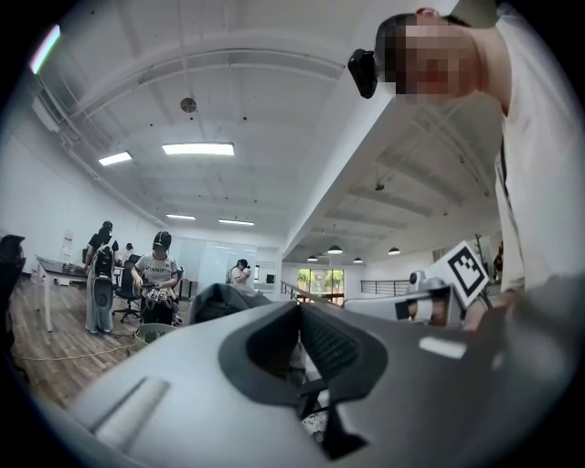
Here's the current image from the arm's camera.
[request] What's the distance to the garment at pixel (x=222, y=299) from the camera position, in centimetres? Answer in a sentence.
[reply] Relative to the camera, the garment at pixel (x=222, y=299) sits at a depth of 23.0 centimetres.
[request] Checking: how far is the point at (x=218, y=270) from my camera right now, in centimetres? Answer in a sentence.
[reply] The camera sees the point at (x=218, y=270) at a depth of 500.0 centimetres.
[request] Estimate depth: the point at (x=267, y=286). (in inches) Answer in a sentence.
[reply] The point at (x=267, y=286) is at a depth of 239.7 inches.
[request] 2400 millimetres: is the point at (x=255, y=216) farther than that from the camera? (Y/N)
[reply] Y.
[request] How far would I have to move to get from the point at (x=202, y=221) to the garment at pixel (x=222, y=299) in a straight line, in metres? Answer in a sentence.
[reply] The vector from the point at (x=202, y=221) to the garment at pixel (x=222, y=299) has a length of 6.594 metres.
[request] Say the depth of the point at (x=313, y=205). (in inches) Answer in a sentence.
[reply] The z-distance from the camera to the point at (x=313, y=205) is 80.6 inches.
